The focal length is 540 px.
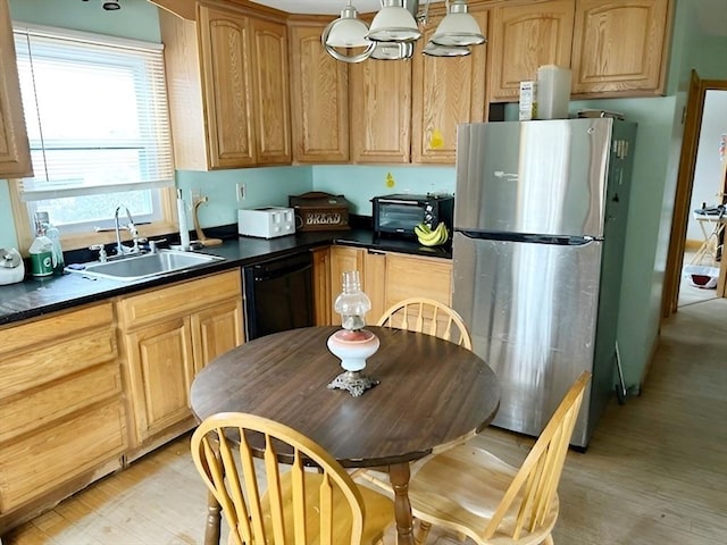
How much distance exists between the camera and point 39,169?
2650 mm

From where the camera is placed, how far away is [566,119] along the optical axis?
2.43m

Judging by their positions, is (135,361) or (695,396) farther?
(695,396)

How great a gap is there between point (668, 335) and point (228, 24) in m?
3.99

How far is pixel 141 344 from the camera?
2510 mm

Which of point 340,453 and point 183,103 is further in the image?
point 183,103

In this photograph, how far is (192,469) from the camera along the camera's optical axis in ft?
8.51

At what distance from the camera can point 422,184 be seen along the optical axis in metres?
3.73

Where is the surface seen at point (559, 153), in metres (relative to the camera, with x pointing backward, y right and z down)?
(-2.45, 0.89, -0.54)

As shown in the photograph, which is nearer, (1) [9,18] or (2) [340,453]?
(2) [340,453]

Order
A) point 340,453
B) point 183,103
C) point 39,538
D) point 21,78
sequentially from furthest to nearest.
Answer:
point 183,103 → point 21,78 → point 39,538 → point 340,453

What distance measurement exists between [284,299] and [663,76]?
2306 mm

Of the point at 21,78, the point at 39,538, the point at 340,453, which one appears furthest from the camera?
the point at 21,78

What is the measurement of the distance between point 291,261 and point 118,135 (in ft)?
3.88

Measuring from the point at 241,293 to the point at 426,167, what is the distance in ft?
4.88

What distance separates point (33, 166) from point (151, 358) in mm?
1080

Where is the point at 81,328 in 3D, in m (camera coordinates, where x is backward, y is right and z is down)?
(-2.26, -1.18, 0.23)

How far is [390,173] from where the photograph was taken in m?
3.84

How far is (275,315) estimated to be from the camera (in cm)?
317

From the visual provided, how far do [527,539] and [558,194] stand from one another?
1.54 m

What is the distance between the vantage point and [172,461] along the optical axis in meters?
2.66

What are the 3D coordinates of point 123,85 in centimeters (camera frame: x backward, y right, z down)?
(-298, -132, -103)

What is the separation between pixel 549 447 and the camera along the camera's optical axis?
1439 millimetres
